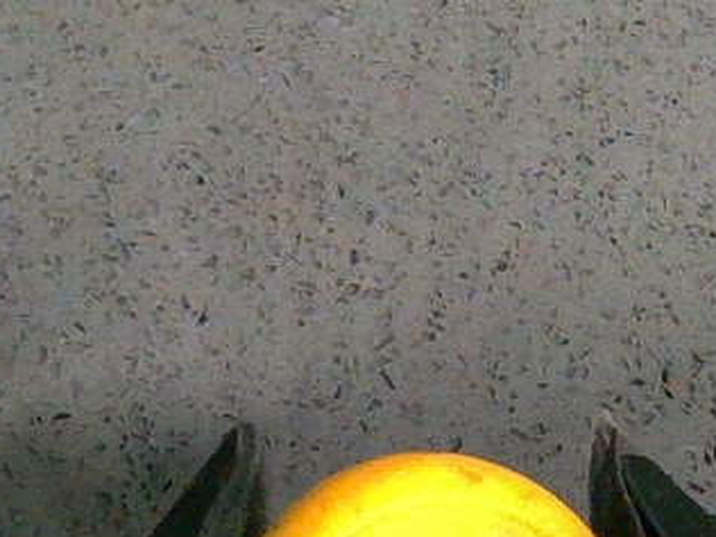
Prompt: Pick the farther one: the point at [5, 173] or the point at [547, 454].
Response: the point at [5, 173]

Prompt: Depth reading at the point at [601, 399]? Don't use digits.
Response: one hundred sixty-seven millimetres

Prompt: Between the point at [572, 522] and the point at [218, 7], how much farther out is the latter? Don't use digits.
Response: one hundred thirty-eight millimetres

Prompt: What is the depth value of the point at [515, 447]? Don't use digits.
Response: one hundred sixty millimetres

